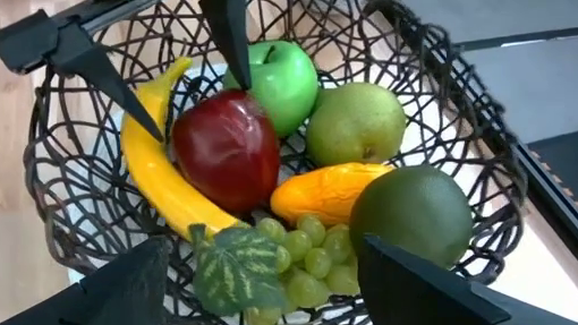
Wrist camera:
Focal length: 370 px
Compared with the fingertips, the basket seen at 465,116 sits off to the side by 24 centimeters right.
